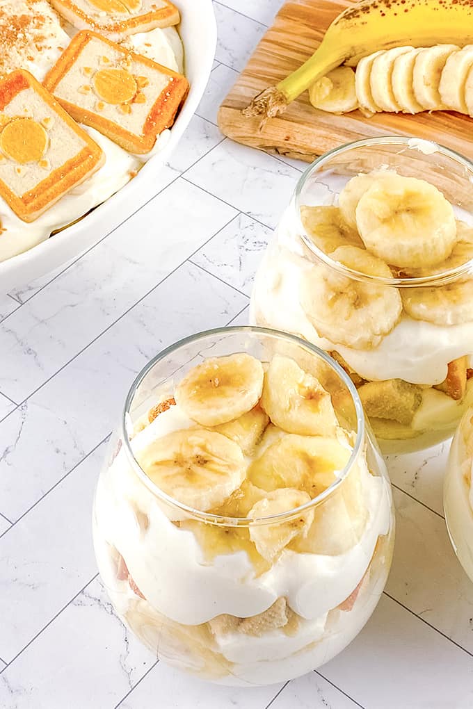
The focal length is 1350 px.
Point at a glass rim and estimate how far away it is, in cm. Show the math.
Pixel: (241, 519)
Edge pixels: (124, 440), (362, 417)
Apparent span = √((362 − 124)² + (440 − 417)²) = 239 px
Physical span ≈ 6.4 cm
Distance = focal length × physical span ÷ apparent span = 1350 × 6.4 ÷ 239 = 36.2 cm
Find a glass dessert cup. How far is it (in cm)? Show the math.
Pixel: (246, 534)
Edge pixels: (243, 685), (246, 327)
Apparent span = √((246 − 243)² + (685 − 327)²) = 358 px
Physical span ≈ 9.7 cm
Distance = focal length × physical span ÷ apparent span = 1350 × 9.7 ÷ 358 = 36.6 cm
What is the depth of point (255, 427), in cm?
37.9
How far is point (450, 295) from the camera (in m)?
0.409
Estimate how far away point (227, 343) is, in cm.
40.4
